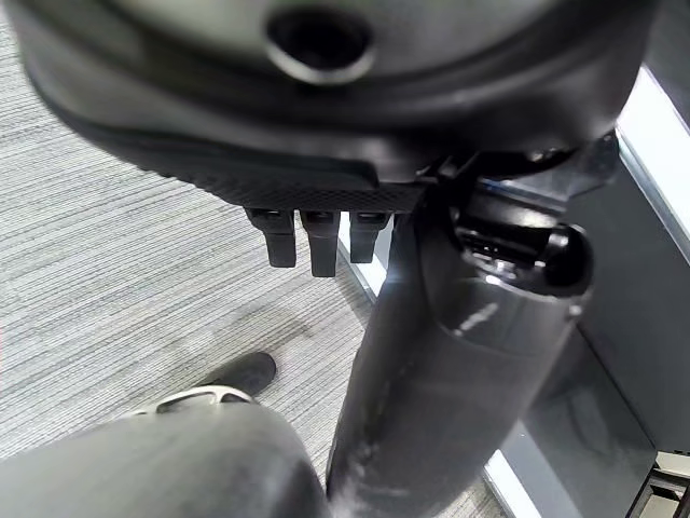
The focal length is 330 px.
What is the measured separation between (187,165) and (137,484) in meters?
0.121

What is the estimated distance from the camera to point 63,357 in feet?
1.616

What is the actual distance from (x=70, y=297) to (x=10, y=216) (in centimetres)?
15.7

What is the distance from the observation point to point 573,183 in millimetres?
62

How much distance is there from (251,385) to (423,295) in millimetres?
537

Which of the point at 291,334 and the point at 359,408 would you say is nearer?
the point at 359,408

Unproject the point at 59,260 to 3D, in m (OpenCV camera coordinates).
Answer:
(-0.475, -0.017, 0.512)

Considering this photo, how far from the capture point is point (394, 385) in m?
0.078

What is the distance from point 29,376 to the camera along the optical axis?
0.478 m

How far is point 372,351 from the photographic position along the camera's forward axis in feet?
0.276

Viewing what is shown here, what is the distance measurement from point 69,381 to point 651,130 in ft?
2.459

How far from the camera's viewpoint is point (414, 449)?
0.084 meters

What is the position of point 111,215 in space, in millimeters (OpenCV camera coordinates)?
(-421, -94, 552)

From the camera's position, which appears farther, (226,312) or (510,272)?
(226,312)

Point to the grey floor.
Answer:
(129, 281)

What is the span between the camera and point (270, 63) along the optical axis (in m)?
0.047

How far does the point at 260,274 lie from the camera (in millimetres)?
618
